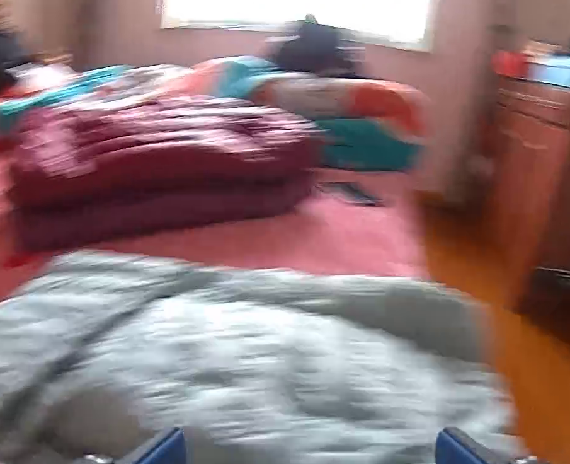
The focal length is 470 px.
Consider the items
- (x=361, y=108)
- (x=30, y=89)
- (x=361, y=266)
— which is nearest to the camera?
(x=361, y=266)

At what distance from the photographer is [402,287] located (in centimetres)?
39.3

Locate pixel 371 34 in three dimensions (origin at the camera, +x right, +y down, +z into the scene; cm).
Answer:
(43.5, -106.7, 233.2)

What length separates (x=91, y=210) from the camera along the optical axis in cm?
59.9

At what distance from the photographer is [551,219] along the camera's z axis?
55.14 inches

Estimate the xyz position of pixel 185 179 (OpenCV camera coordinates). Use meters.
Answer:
(-0.139, -0.076, 0.652)

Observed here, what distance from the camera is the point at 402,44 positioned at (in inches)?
90.46

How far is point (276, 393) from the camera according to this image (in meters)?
0.315

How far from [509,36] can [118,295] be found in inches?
95.59

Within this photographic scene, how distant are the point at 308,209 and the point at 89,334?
478 millimetres

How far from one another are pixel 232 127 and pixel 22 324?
1.601 ft

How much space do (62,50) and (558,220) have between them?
2.781 m

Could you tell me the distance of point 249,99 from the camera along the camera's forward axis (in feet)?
3.838

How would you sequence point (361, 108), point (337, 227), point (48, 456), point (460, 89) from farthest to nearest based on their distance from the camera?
point (460, 89) → point (361, 108) → point (337, 227) → point (48, 456)

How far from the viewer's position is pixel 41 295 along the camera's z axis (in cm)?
38.5

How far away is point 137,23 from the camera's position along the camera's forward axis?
252.9 cm

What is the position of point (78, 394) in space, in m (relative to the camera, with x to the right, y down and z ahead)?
(-0.142, 0.104, 0.284)

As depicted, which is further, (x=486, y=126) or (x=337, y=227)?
(x=486, y=126)

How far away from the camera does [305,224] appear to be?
2.309ft

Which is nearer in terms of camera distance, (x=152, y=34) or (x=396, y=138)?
(x=396, y=138)

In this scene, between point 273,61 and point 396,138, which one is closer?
point 396,138

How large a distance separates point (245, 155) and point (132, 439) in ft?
1.585

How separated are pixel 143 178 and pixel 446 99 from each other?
2112 millimetres
